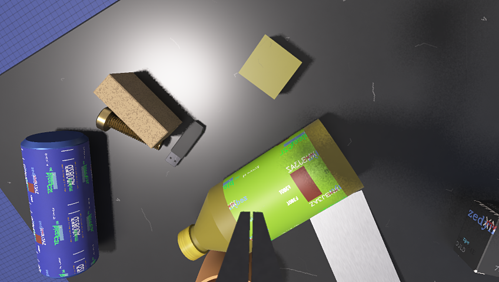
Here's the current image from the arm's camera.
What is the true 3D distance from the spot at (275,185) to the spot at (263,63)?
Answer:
About 9.6 centimetres
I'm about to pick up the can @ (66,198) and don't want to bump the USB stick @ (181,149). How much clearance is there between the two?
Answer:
About 7.0 centimetres
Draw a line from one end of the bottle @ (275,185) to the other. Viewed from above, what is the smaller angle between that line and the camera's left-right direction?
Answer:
About 35 degrees
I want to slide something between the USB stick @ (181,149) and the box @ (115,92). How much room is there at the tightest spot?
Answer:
About 0.7 centimetres
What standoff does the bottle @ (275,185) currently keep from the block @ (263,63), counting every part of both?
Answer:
About 3.5 centimetres
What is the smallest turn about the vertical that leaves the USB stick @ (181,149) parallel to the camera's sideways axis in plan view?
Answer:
About 52 degrees
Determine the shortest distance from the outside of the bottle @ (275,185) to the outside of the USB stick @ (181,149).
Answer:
About 4.2 centimetres
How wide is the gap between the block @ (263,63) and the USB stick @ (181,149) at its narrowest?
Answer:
About 6.3 centimetres
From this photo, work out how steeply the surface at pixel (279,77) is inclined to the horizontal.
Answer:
About 0 degrees
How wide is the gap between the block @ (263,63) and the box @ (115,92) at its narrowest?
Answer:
About 7.5 centimetres
